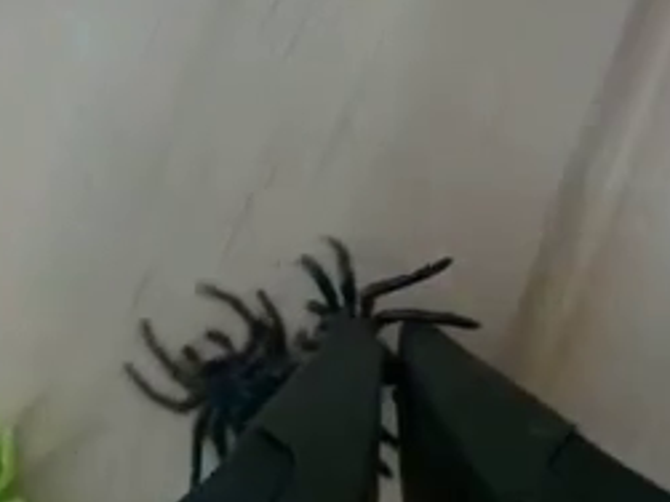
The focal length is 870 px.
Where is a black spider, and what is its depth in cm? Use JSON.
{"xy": [228, 383], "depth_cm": 12.8}
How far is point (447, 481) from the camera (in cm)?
7.8
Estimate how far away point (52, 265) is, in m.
0.14
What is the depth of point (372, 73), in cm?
12.8
